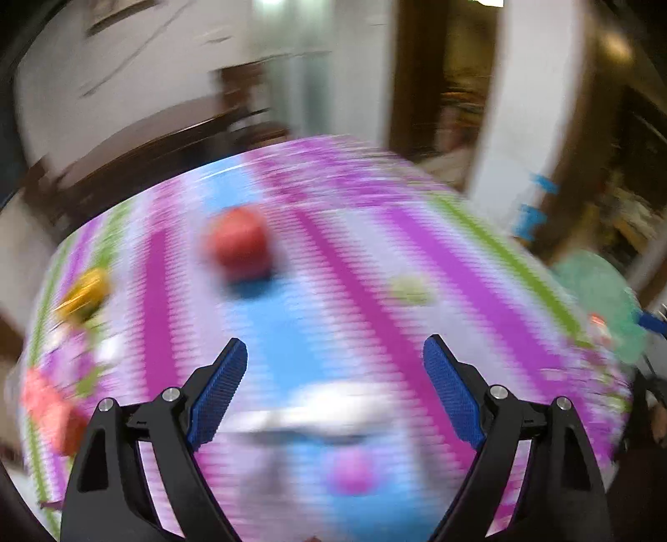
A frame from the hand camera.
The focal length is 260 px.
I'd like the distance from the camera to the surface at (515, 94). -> Maybe 30.8 inches.
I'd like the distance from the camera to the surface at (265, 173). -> Maybe 15.0 inches.
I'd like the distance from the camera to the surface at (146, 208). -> Maybe 13.2 inches.
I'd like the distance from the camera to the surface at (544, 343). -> Maybe 7.0 inches.
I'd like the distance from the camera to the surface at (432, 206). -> Maybe 12.5 inches.
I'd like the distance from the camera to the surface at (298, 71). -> Maybe 63.1 inches.
